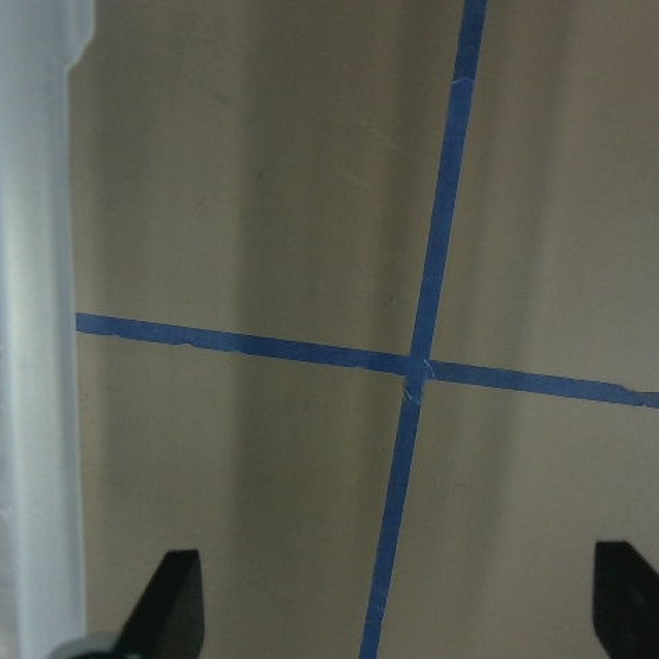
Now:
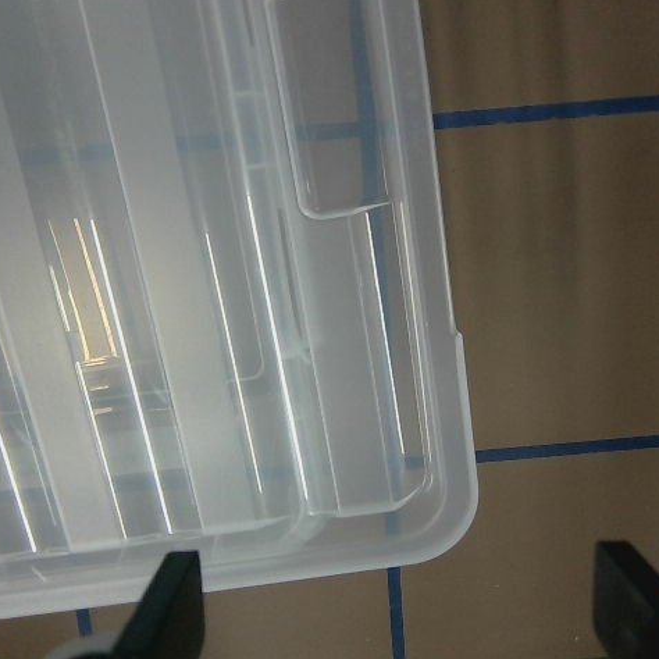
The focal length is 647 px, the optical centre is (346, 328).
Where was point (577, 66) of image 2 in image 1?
[223, 288]
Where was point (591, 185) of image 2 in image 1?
[229, 434]
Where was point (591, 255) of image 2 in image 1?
[222, 515]
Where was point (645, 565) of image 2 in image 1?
on the gripper
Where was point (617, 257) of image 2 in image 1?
[255, 525]
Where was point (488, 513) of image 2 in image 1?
out of view
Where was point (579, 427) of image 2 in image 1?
out of view
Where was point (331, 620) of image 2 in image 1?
out of view
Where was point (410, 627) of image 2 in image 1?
out of view
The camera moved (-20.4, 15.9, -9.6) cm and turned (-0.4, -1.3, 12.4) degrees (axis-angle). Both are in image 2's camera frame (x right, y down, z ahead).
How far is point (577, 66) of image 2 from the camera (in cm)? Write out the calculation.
In image 1: (223, 288)
Lens distortion: small
With the camera's turn undone = (223, 288) rotated by (0.4, 1.3, -12.4) degrees = (232, 309)
Disparity in x = 232 - 577 = -345 px
Pixels from centre = 232 - 346 = -114 px
Depth = (focal length × move right - pixels from centre × move ahead) / disparity = (647 × (-20.4) - (-114) × (-9.6)) / (-345) = (-13198.8 - 1094.4) / (-345) = -14293.2 / (-345) = 41.4 cm
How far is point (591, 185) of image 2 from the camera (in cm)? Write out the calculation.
In image 1: (229, 434)
Lens distortion: small
With the camera's turn undone = (229, 434) rotated by (0.4, 1.3, -12.4) degrees = (269, 450)
Disparity in x = 269 - 591 = -322 px
Pixels from centre = 269 - 346 = -77 px
Depth = (focal length × move right - pixels from centre × move ahead) / disparity = (647 × (-20.4) - (-77) × (-9.6)) / (-322) = (-13198.8 - 739.2) / (-322) = -13938 / (-322) = 43.3 cm
